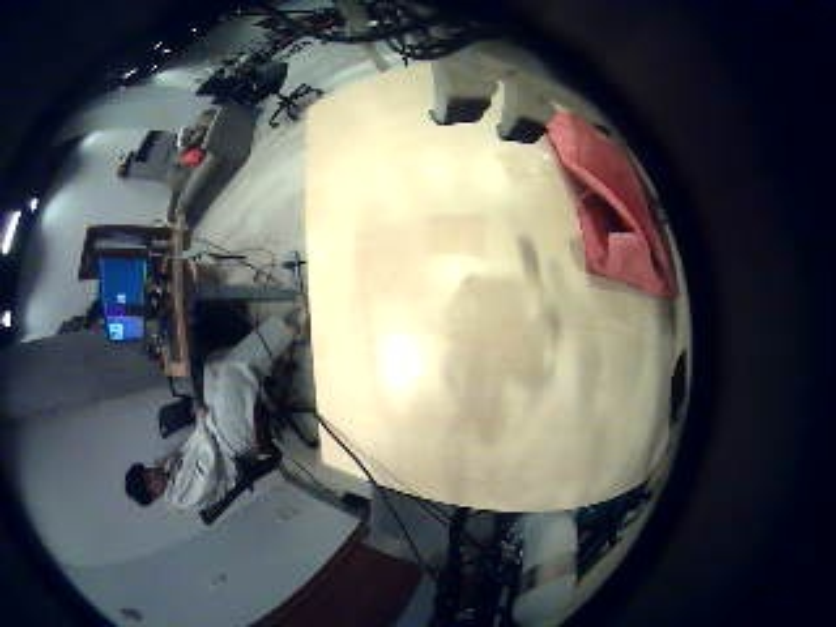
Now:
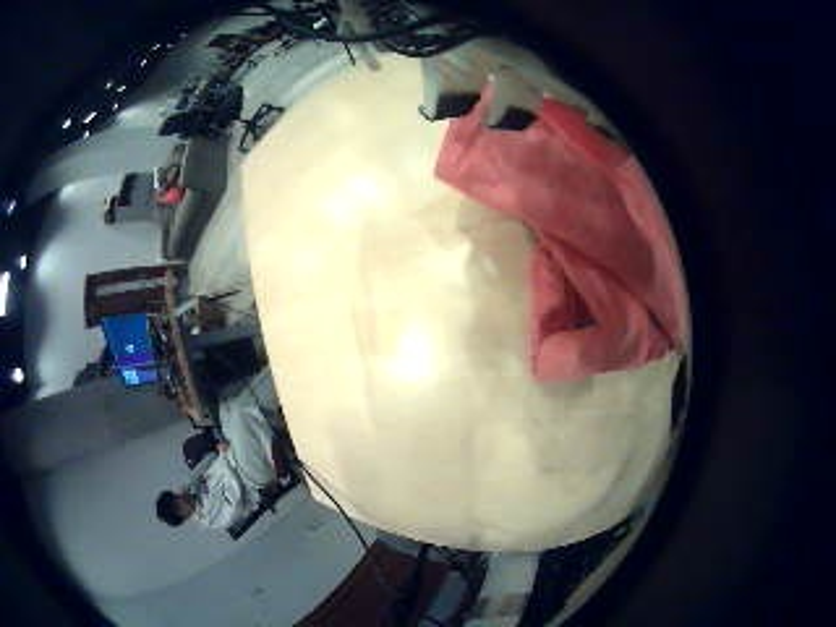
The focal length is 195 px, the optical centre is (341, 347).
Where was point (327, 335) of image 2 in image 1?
[402, 238]
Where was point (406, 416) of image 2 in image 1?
[485, 322]
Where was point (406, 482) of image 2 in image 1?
[469, 414]
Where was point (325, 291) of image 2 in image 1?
[405, 197]
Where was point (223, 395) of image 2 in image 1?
[208, 358]
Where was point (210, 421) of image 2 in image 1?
[190, 389]
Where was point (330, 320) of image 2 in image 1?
[408, 222]
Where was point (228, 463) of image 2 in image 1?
[206, 428]
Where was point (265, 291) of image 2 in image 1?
[322, 203]
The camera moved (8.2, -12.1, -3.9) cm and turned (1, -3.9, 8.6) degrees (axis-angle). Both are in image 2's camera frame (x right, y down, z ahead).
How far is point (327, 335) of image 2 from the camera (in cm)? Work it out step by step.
In image 1: (402, 238)
Lens distortion: too large to triangulate
Estimated depth ~ 24.3 cm
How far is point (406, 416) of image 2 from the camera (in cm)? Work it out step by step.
In image 1: (485, 322)
Lens distortion: too large to triangulate
Estimated depth ~ 20.0 cm
